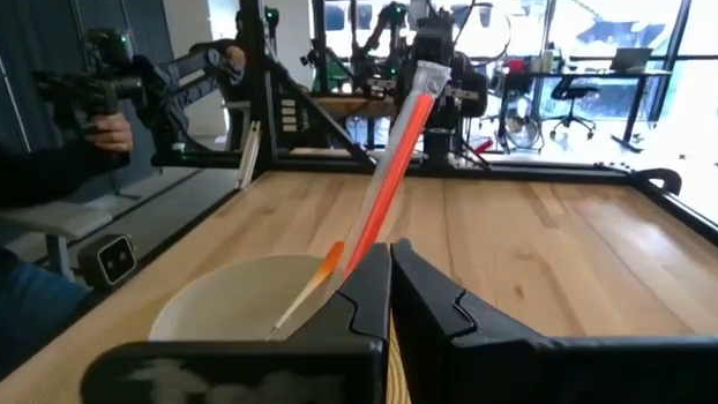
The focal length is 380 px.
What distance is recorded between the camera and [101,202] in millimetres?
2884

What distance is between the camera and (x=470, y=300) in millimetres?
71

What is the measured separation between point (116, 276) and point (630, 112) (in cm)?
504.4

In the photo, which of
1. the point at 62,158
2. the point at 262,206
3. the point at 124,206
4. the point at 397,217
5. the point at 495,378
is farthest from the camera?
the point at 124,206

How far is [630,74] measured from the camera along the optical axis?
3766mm

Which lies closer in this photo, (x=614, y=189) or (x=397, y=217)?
(x=397, y=217)

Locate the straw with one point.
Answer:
(395, 169)

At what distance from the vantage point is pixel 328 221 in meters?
0.584

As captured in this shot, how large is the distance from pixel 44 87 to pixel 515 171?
2.885ft

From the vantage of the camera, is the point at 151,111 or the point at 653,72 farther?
the point at 653,72

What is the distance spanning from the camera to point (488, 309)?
0.223ft

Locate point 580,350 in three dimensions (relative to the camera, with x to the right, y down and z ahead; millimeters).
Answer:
(21, 14, 35)

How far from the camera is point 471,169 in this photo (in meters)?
0.746

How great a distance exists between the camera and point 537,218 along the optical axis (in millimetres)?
576

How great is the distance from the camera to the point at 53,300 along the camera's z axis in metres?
0.635

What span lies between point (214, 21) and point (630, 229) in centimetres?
392.0

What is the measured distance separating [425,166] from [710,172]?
12.759 ft

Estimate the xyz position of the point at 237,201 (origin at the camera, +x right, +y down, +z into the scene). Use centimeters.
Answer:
(-21.3, -0.1, 65.8)
